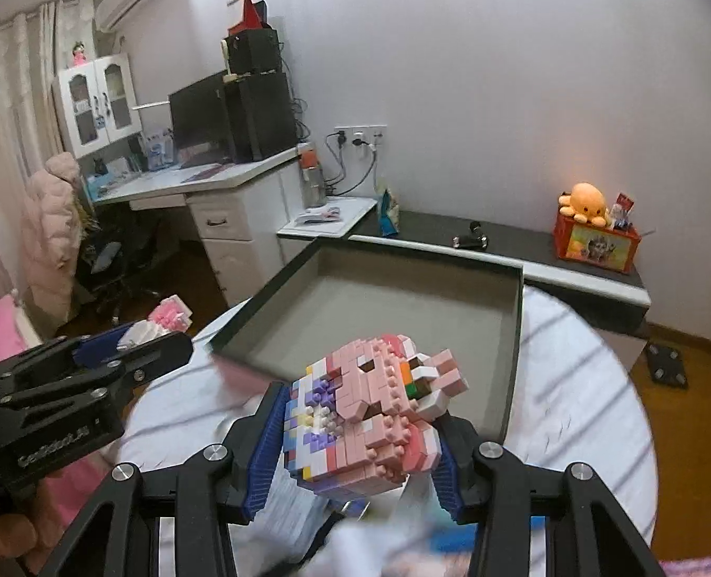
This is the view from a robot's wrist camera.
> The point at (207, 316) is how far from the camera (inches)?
63.7 inches
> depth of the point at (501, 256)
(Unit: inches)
41.1 inches
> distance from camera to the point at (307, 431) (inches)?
3.7 inches
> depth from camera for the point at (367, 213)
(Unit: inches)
55.3 inches
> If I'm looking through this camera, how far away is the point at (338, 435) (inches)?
3.5 inches
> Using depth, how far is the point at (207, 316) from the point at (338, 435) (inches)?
67.9 inches
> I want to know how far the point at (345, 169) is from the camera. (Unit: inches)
56.3 inches
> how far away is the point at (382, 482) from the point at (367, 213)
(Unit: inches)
54.2 inches
